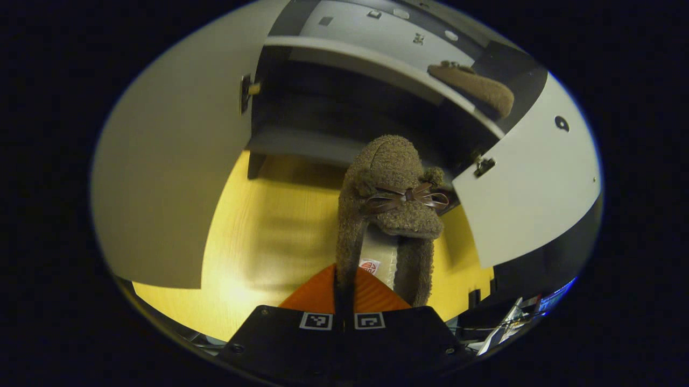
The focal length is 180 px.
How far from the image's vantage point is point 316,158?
0.938 ft
